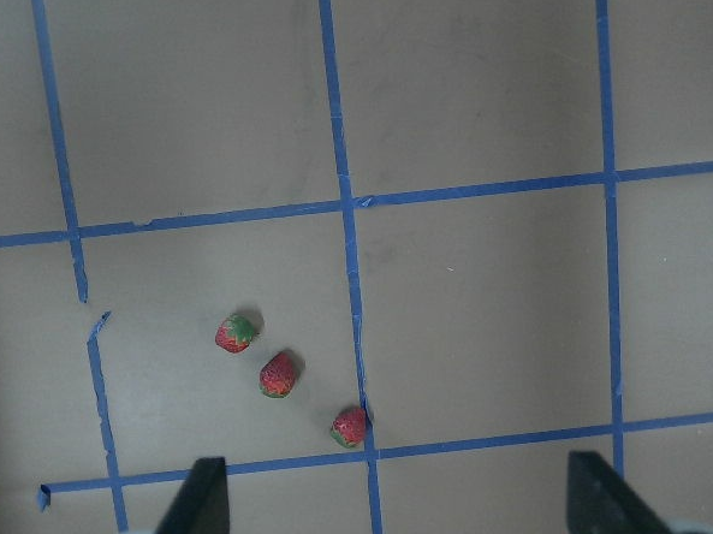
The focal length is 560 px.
The spot at (320, 417) is at a depth of 525mm.
The spot at (344, 16) lies at roughly 474mm from the camera.
The camera is separated from the spot at (325, 35) by 476mm.
Relative to the camera, the spot at (362, 263) sits at a depth of 505mm.
The camera is separated from the spot at (380, 162) by 493mm.
Looking through the camera, the spot at (267, 108) is about 483mm away.
